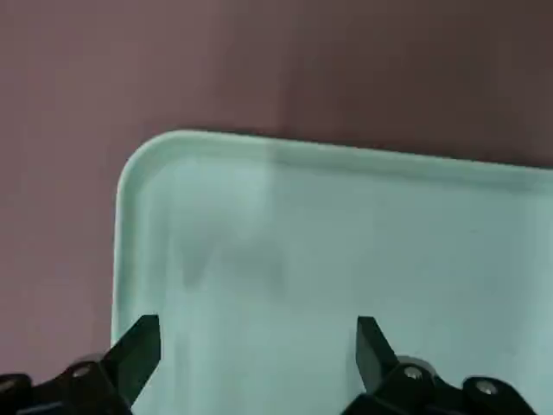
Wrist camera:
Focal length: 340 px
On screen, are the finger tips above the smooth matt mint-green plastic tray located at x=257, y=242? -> No.
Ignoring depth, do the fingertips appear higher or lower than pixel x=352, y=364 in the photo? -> Higher.
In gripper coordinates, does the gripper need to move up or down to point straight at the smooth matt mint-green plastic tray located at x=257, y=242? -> Up.
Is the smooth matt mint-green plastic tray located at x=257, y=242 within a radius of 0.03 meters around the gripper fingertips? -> No.
